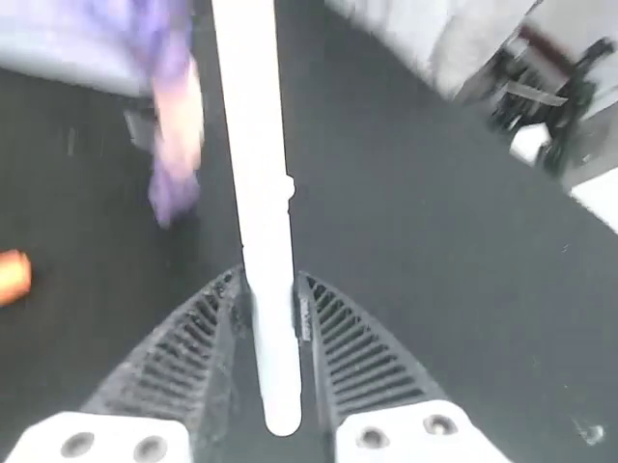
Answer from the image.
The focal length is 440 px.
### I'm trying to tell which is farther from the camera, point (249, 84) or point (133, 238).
Point (133, 238)

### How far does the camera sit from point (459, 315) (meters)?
Around 0.302 m

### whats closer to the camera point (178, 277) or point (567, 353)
Point (178, 277)

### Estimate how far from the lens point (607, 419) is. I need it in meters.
Around 0.305 m

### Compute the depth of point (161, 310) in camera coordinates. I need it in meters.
Around 0.255 m

